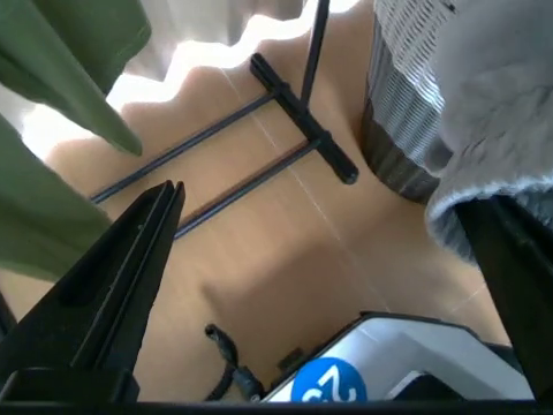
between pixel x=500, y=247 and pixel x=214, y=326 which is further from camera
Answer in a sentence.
That would be pixel x=214, y=326.
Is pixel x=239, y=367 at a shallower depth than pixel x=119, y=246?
no
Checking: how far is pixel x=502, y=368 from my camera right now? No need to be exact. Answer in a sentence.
It's 54 cm away.
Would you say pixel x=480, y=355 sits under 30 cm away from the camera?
no
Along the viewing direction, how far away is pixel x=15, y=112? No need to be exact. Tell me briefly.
71 cm.
